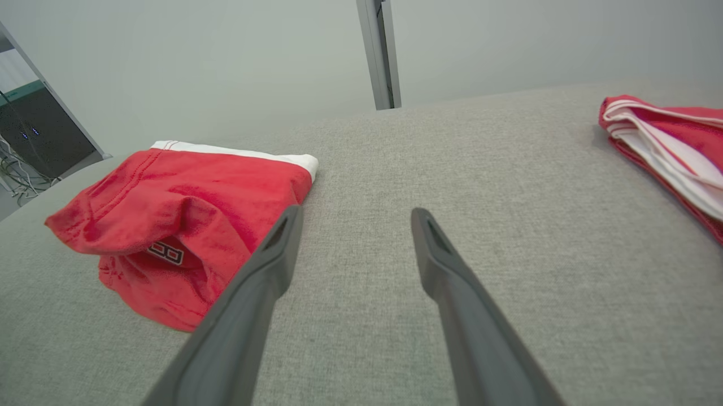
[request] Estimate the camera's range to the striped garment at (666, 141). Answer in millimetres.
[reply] 180 mm.
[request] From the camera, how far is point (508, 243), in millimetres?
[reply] 166 mm.
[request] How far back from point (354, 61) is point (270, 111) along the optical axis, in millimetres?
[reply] 104 mm.
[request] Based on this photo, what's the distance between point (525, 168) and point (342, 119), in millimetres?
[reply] 250 mm.
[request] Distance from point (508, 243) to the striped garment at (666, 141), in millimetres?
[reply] 138 mm.
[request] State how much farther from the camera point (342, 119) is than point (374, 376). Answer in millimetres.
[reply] 264 mm.
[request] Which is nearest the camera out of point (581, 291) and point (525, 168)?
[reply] Point (581, 291).
